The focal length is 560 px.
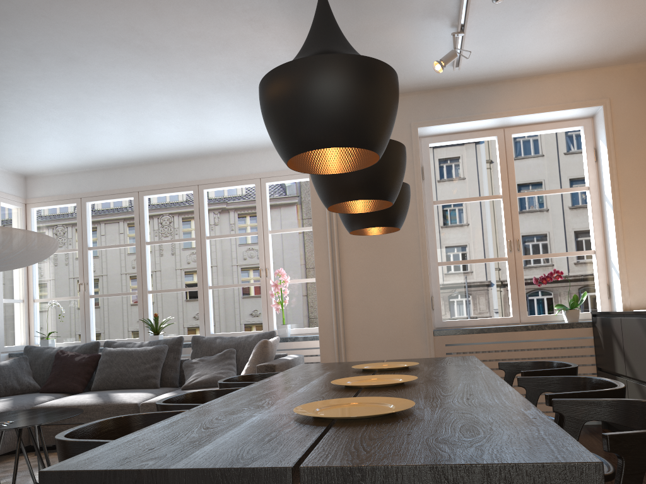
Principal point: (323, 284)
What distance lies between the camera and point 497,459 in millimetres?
1013

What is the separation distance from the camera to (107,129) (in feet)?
16.5

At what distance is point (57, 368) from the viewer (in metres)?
5.23

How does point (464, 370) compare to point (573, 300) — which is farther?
point (573, 300)

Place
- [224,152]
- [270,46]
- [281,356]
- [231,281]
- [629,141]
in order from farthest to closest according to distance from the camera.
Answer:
[231,281], [224,152], [281,356], [629,141], [270,46]

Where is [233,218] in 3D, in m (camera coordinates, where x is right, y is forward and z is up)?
(-9.98, 62.38, 7.34)

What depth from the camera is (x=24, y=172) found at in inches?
244

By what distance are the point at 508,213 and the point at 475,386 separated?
3.01 m

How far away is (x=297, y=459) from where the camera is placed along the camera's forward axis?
43.7 inches

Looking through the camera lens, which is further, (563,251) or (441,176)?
(441,176)

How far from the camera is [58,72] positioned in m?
3.90

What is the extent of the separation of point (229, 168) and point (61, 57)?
2356 millimetres

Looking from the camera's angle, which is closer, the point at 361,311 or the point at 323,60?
the point at 323,60

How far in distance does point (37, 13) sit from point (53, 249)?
5.14 feet

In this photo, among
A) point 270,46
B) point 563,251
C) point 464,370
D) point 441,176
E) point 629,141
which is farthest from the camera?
point 441,176

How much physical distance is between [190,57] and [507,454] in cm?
354

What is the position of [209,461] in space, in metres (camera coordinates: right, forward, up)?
(-0.23, 1.13, -0.36)

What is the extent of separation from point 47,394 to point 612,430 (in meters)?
4.72

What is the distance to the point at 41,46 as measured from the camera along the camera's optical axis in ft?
11.6

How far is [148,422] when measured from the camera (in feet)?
6.29

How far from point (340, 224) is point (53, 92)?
242cm

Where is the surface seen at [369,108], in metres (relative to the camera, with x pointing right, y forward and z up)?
(0.13, 1.49, 0.47)

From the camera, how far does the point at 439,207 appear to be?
5494 cm
